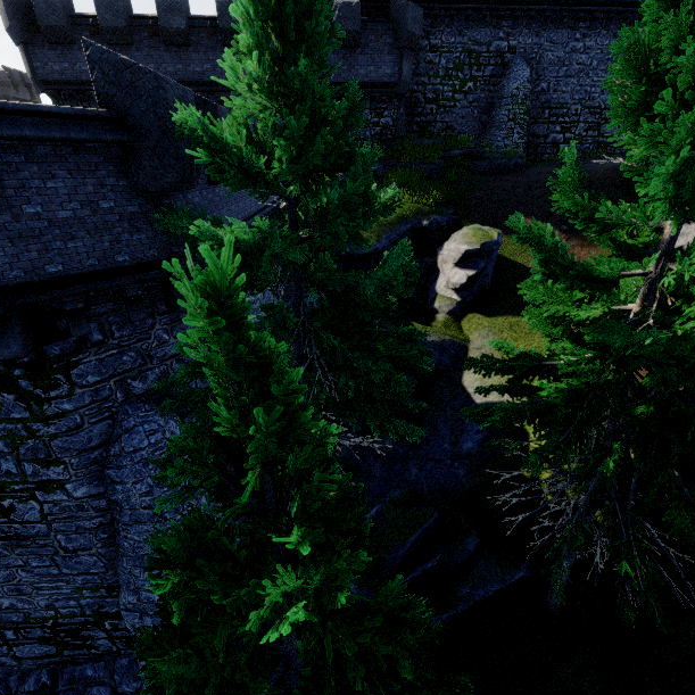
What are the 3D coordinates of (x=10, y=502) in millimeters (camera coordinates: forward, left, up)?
(8472, 7694, -3540)

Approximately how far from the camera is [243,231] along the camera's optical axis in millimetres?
5057

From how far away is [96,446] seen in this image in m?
8.27

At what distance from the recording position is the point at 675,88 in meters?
3.90

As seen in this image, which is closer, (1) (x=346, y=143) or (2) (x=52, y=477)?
(1) (x=346, y=143)

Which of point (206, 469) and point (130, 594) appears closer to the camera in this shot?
point (206, 469)

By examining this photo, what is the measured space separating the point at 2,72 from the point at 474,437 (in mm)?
78886

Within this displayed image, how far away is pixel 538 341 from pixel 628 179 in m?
11.3

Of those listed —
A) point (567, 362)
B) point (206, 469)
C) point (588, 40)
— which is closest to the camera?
point (206, 469)

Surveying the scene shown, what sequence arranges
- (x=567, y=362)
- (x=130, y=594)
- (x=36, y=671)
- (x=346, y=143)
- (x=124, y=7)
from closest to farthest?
(x=346, y=143) → (x=567, y=362) → (x=130, y=594) → (x=36, y=671) → (x=124, y=7)

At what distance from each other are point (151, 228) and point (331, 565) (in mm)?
7036

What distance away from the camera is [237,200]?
40.7 feet

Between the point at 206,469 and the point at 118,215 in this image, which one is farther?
the point at 118,215

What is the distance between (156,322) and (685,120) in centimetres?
926

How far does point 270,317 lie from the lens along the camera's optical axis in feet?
23.1

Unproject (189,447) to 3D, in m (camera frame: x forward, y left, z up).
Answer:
(3.39, 1.46, -0.92)

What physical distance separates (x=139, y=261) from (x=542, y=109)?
28.0 meters

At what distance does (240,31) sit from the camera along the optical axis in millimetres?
5711

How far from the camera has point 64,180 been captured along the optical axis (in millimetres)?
6109

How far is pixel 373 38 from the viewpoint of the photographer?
772 inches

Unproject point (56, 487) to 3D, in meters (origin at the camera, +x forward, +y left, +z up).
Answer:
(8.33, 6.55, -3.15)

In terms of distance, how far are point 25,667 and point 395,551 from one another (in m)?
12.7

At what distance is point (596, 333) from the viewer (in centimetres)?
461
